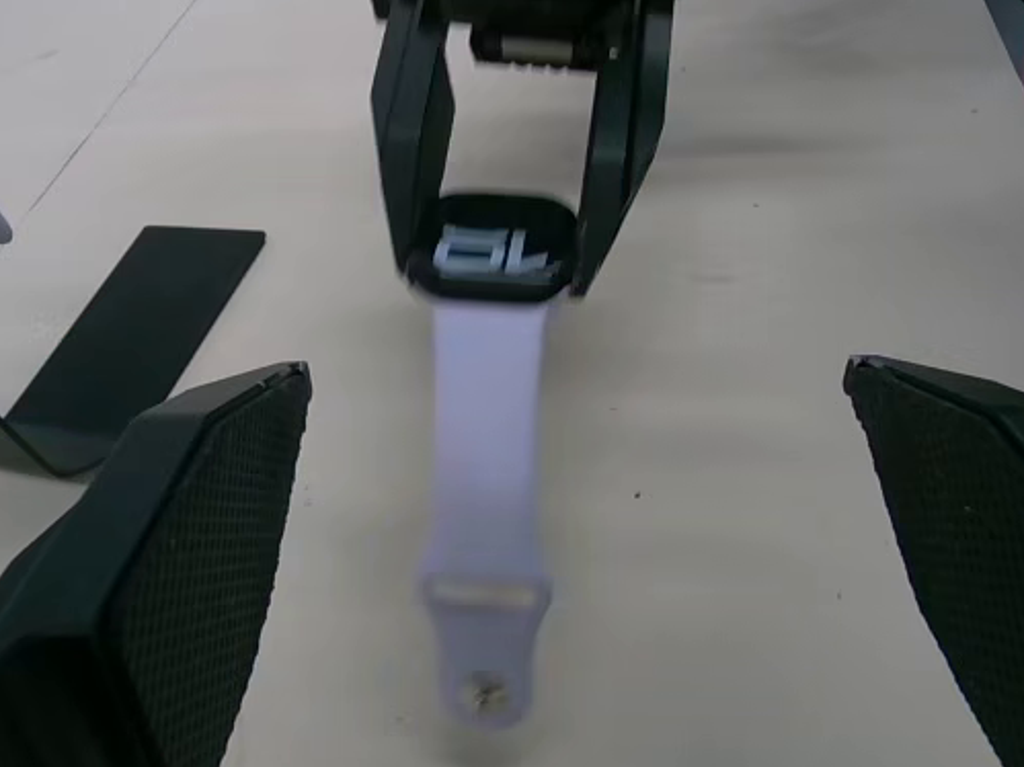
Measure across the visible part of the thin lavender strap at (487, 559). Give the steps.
Actual size ≈ 8.9 cm
Edge pixels: (487, 304), (487, 727)
Size in pixels = 727 − 304 = 423 px
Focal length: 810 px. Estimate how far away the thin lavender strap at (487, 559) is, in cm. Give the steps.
Distance = focal length × actual size ÷ size in pixels = 810 × 8.9 ÷ 423 = 17.0 cm
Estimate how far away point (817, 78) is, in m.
0.334
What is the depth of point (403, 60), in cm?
17.9
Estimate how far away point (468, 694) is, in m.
0.166
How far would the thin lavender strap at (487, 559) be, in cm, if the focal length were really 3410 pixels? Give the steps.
Distance = focal length × actual size ÷ size in pixels = 3410 × 8.9 ÷ 423 = 71.7 cm
